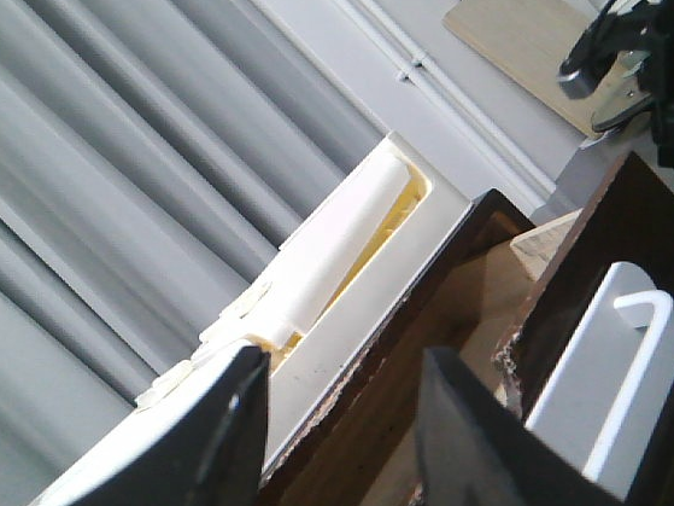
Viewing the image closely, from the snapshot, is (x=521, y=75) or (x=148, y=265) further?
(x=521, y=75)

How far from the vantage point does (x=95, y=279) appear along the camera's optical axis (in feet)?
2.532

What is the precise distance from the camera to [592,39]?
42.9 cm

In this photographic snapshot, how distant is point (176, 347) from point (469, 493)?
760mm

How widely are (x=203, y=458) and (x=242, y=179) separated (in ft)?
2.807

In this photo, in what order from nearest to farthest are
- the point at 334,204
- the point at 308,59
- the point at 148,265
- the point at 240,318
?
1. the point at 240,318
2. the point at 334,204
3. the point at 148,265
4. the point at 308,59

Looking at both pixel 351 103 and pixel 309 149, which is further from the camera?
pixel 351 103

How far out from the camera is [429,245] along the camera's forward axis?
0.354m

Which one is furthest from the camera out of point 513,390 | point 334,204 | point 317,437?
point 334,204

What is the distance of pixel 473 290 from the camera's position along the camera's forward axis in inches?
16.61

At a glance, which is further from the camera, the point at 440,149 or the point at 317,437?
the point at 440,149

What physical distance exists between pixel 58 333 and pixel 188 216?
0.236 meters

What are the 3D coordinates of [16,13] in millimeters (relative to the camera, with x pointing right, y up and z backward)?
(-463, 345, -854)

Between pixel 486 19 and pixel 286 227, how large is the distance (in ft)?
1.923

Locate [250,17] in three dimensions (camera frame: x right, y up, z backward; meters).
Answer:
(-0.155, 0.420, -1.045)

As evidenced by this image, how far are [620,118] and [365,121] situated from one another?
1.421 ft

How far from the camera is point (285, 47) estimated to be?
105.4 cm

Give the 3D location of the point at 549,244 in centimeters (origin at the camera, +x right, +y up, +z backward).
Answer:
(12.6, 0.5, -35.4)

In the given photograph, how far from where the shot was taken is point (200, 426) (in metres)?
0.083

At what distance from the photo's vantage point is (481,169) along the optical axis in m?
1.099

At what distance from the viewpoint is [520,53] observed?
111.5 cm

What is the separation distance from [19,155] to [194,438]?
86.2 centimetres

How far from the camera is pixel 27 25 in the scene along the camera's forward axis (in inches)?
33.78
